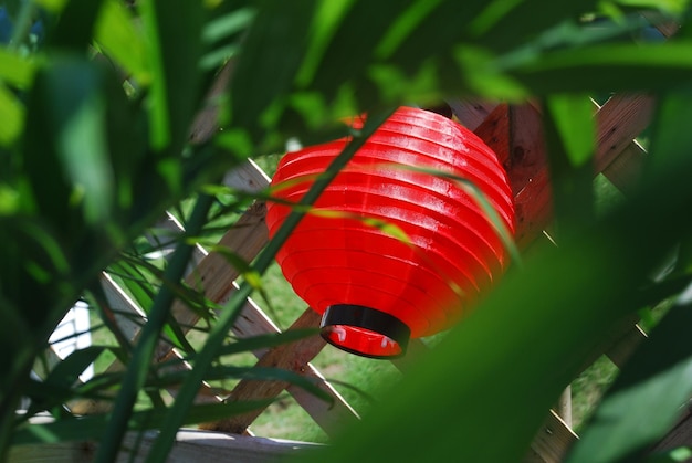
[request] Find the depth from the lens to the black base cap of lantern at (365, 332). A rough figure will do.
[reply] 1.61 meters.
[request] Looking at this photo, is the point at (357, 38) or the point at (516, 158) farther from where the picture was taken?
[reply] The point at (516, 158).
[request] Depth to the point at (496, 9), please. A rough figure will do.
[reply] 0.80 meters.
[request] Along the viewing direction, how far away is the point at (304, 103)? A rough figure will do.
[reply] 0.81 meters.
